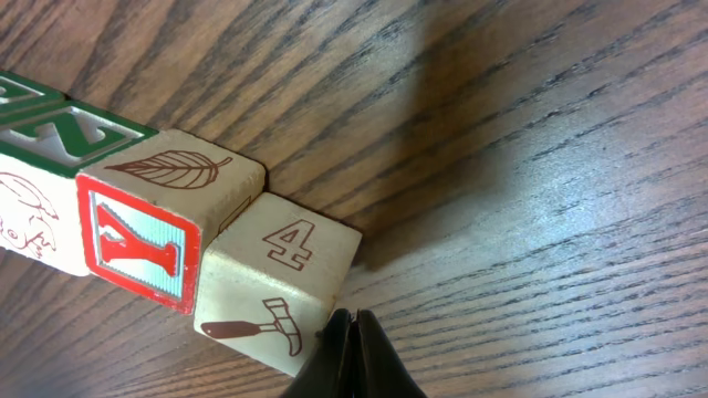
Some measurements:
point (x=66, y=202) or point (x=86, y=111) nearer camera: point (x=66, y=202)
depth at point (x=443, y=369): 12.2 centimeters
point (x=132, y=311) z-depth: 14.5 centimeters
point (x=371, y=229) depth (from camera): 10.2 centimeters
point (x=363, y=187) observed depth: 9.6 centimeters
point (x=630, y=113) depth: 7.5 centimeters
